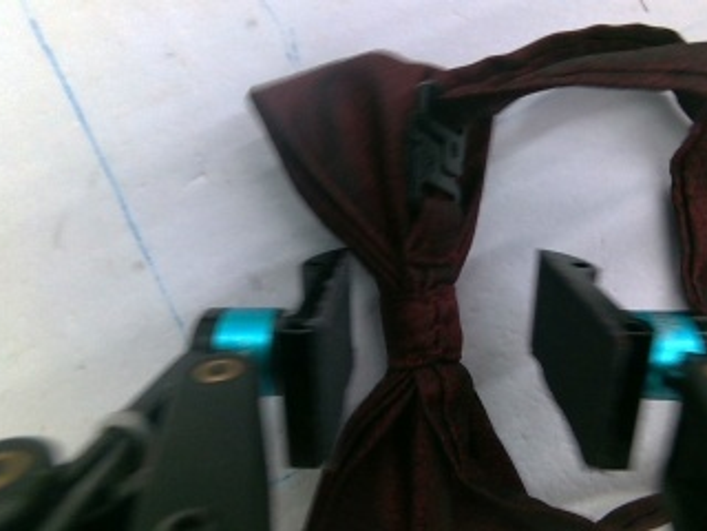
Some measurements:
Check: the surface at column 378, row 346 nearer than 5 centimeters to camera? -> No
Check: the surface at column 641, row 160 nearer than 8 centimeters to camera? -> No
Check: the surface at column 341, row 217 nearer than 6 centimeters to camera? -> No
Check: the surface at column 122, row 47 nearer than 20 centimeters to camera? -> Yes
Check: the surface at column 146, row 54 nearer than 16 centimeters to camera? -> Yes
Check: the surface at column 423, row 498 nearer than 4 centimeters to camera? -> No
